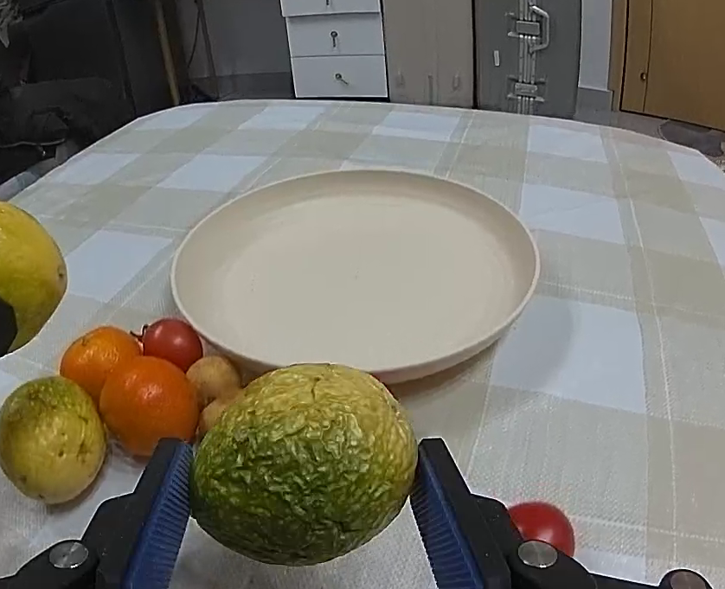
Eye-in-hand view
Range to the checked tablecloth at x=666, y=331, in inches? 10.1 inches
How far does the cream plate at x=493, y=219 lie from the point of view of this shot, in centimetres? 31.3 centimetres
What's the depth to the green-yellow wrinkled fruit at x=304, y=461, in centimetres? 9.6 centimetres
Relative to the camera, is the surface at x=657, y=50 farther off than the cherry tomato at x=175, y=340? Yes
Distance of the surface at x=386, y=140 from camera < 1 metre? Yes
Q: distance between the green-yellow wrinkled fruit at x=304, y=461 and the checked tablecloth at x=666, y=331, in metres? 0.239 metres
